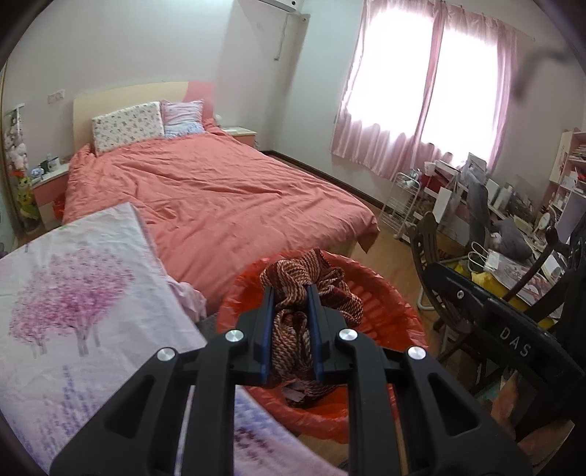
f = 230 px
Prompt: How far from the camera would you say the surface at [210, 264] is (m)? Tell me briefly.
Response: 0.62 m from the camera.

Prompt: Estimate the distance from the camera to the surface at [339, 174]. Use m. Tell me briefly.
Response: That's 2.54 m.

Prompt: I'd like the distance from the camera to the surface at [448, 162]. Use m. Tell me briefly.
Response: 1.60 m from the camera.

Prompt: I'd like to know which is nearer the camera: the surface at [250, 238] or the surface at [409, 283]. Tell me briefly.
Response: The nearer one is the surface at [250, 238].

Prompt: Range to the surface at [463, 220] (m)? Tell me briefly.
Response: Around 1.39 m.

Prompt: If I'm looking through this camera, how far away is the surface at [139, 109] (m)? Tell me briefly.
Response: Around 1.35 m.

